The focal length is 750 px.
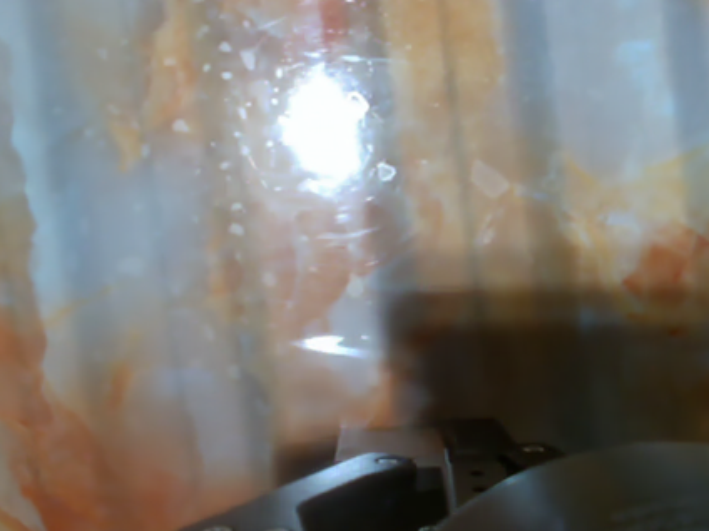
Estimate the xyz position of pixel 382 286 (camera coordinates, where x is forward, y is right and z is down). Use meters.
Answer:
(0.220, 0.008, 0.006)

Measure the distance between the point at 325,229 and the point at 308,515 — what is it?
0.109 metres

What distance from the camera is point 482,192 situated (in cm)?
21.8

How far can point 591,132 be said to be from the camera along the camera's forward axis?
0.217m

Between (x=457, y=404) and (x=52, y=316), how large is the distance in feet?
0.398

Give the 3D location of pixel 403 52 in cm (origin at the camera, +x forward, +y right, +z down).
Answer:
(21.6, 1.4, -6.1)

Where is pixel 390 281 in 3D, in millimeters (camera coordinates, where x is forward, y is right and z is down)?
(220, 10, 5)

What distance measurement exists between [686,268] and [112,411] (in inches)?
6.77

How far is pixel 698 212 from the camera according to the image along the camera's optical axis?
0.219m

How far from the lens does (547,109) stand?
0.217 metres

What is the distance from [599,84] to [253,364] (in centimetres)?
12.8

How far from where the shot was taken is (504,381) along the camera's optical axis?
22.2cm

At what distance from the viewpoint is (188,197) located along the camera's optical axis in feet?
0.718

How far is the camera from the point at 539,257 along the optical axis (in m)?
0.219

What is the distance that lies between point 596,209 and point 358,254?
6.9cm

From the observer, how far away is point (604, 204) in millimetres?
218

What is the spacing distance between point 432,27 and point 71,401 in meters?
0.151

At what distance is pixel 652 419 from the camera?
0.222 meters
